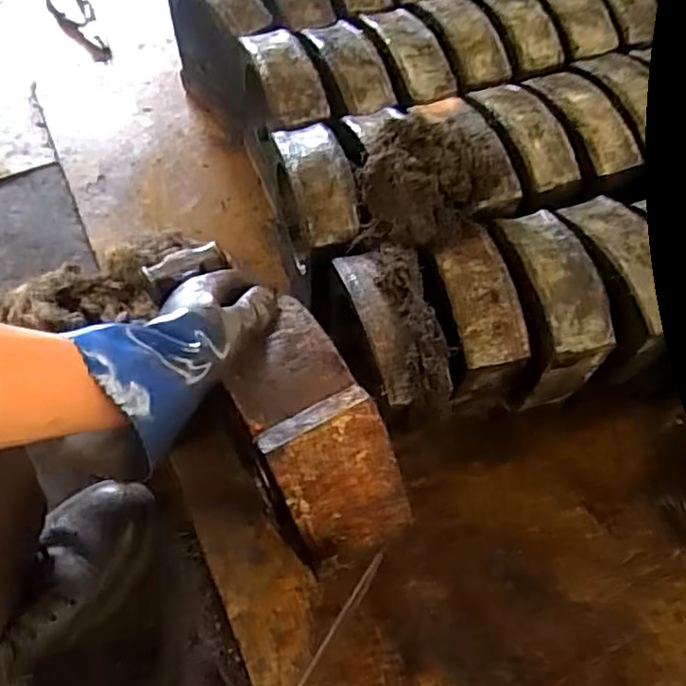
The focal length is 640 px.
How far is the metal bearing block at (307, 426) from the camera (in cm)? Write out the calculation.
Edge pixels: (278, 299), (379, 545)
True span ≈ 20.0 cm
Apparent span = √((379 - 278)² + (545 - 299)²) = 266 px
Distance = focal length × true span / apparent span = 640 × 20.0 / 266 = 48.1 cm
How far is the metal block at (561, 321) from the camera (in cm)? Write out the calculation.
Edge pixels: (541, 210), (571, 395)
True span ≈ 18.9 cm
Apparent span = √((571 - 541)² + (395 - 210)²) = 187 px
Distance = focal length × true span / apparent span = 640 × 18.9 / 187 = 64.7 cm
